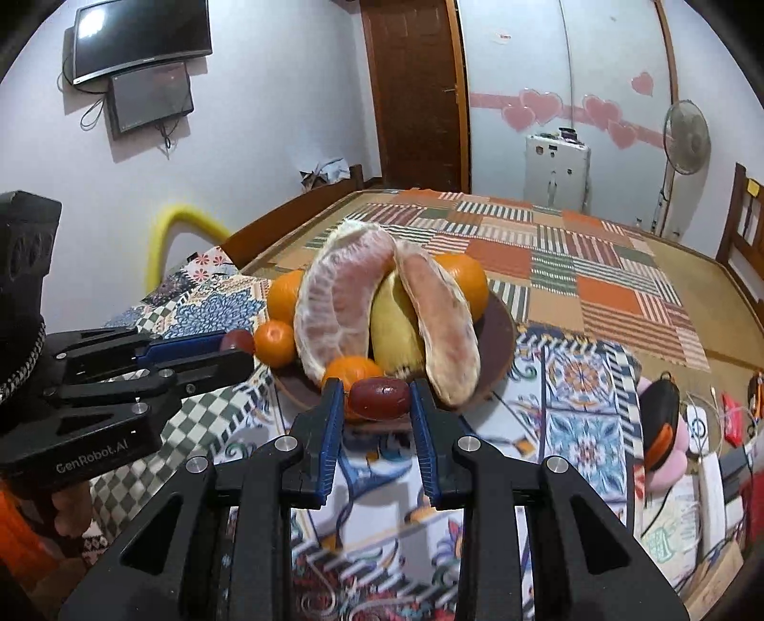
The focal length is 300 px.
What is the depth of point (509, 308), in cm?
55.1
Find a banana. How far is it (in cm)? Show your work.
Position in the image: (396, 341)
Edges: (370, 333), (417, 321)
Size in the image = sqrt((417 - 370)^2 + (333 - 321)^2) = 49 px
Actual size: about 3.1 cm
Distance = focal length * actual size / size in the image = 300 * 3.1 / 49 = 19.0 cm
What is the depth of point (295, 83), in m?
1.478
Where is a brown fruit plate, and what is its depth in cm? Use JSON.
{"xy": [497, 330], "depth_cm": 21.6}
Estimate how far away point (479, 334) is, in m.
0.226
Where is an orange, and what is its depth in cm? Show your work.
Position in the image: (468, 273)
Edges: (452, 254), (486, 307)
Size in the image = sqrt((486 - 452)^2 + (307 - 254)^2) = 63 px
Actual size: about 4.8 cm
Distance = focal length * actual size / size in the image = 300 * 4.8 / 63 = 22.9 cm
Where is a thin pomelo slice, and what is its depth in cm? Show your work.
Position in the image: (340, 283)
Edges: (316, 384), (361, 222)
Size in the image = sqrt((361 - 316)^2 + (384 - 222)^2) = 168 px
Actual size: about 11.1 cm
Distance = focal length * actual size / size in the image = 300 * 11.1 / 168 = 19.8 cm
